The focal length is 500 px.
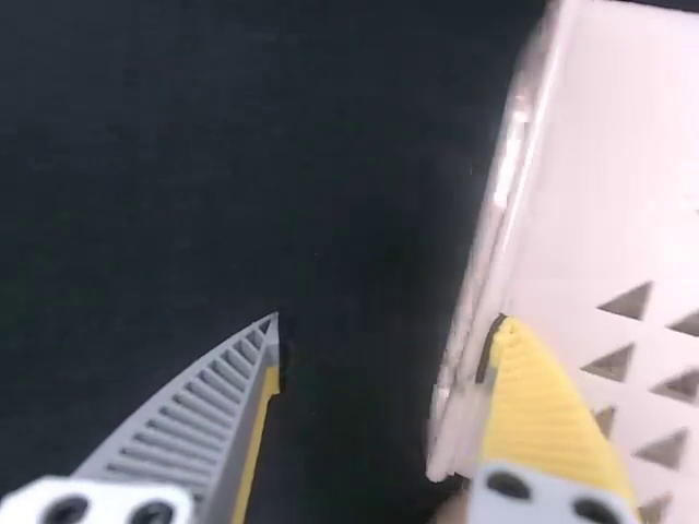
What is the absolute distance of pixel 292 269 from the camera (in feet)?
0.533

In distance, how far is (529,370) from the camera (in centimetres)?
10.6

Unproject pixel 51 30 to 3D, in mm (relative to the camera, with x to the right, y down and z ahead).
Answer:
(-88, -70, 154)

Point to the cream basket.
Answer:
[612,197]

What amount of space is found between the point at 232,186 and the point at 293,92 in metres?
0.036

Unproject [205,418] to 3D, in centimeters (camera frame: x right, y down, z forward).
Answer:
(-2.4, 3.1, 9.3)

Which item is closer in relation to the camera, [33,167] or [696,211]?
[696,211]

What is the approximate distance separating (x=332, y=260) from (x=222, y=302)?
38 millimetres

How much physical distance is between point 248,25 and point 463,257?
10.2 centimetres

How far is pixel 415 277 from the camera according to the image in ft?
0.543

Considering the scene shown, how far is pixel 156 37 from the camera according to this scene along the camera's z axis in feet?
0.511

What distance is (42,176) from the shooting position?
155 millimetres

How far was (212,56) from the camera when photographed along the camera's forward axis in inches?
6.19

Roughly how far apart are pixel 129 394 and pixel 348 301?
0.077 meters

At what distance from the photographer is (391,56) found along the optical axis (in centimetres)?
16.1

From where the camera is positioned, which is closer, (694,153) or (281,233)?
(694,153)

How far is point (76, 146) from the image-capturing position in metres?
0.155

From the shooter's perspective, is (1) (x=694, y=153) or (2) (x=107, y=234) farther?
(2) (x=107, y=234)
